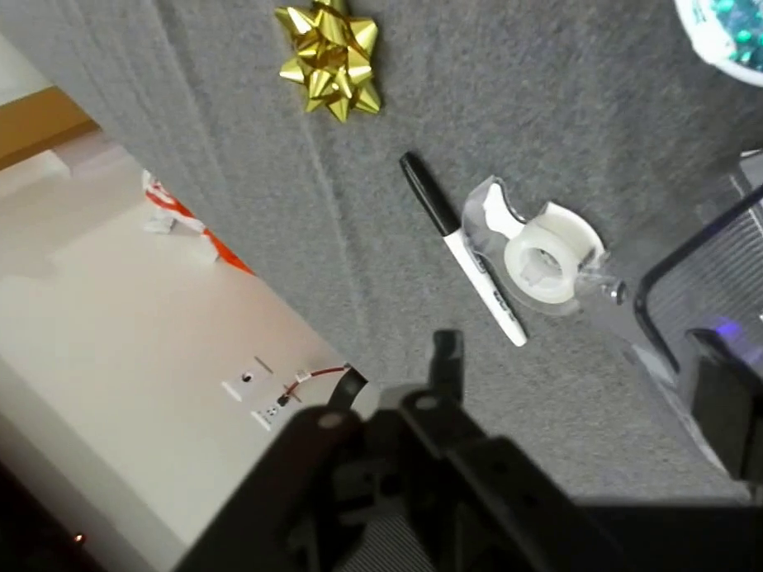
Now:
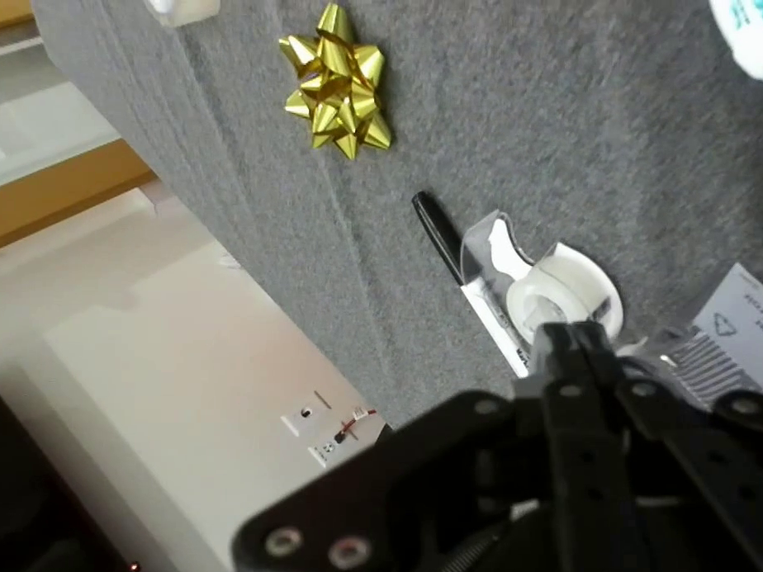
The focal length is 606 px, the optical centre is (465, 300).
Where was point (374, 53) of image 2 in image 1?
[369, 25]
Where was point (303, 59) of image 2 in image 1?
[301, 29]
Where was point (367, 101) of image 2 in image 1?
[363, 69]
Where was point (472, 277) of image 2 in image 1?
[454, 228]
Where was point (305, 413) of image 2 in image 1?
[246, 378]
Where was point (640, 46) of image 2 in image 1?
[613, 31]
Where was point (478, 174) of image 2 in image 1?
[463, 136]
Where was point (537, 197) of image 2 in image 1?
[517, 157]
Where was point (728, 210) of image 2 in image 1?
[680, 166]
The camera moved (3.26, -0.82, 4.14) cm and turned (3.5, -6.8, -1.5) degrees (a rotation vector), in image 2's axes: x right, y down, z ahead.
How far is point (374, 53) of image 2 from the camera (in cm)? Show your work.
Match in image 1: (369, 25)
Lens distortion: small
Without the rotation = (369, 25) rotated by (-3.5, 6.8, 1.5) degrees = (450, 70)
Disparity in x = 450 - 374 = 76 px
Pixels from centre = 450 - 465 = -15 px
Depth = (focal length × move right - pixels from centre × move ahead) / disparity = (606 × 3.26 - (-15) × 4.14) / 76 = (1975.56 - (-62.1)) / 76 = 2037.66 / 76 = 26.8 cm
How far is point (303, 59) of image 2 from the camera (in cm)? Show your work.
Match in image 1: (301, 29)
Lens distortion: small
Without the rotation = (301, 29) rotated by (-3.5, 6.8, 1.5) degrees = (385, 75)
Disparity in x = 385 - 303 = 82 px
Pixels from centre = 385 - 465 = -80 px
Depth = (focal length × move right - pixels from centre × move ahead) / disparity = (606 × 3.26 - (-80) × 4.14) / 82 = (1975.56 - (-331.2)) / 82 = 2306.76 / 82 = 28.1 cm
